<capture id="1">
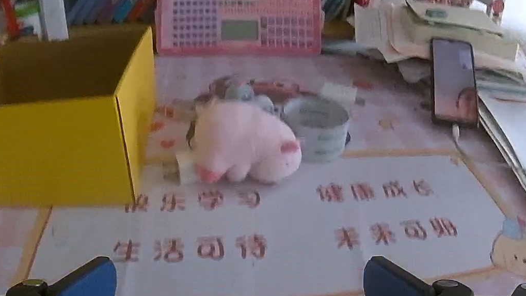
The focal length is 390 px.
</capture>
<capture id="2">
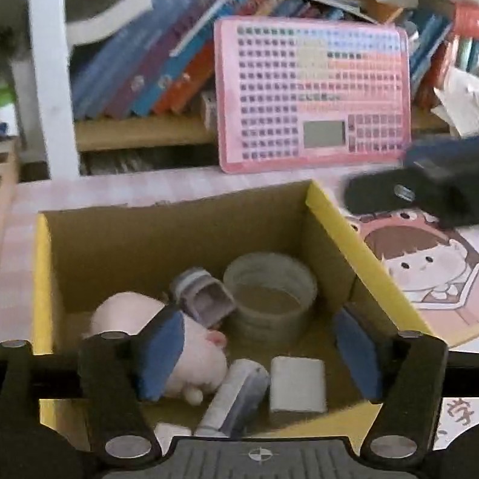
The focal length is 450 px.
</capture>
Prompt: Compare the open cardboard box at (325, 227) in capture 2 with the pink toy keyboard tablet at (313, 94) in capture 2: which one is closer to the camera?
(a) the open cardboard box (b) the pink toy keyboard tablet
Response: (a) the open cardboard box

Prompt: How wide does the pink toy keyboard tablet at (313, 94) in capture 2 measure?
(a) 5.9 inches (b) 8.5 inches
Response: (b) 8.5 inches

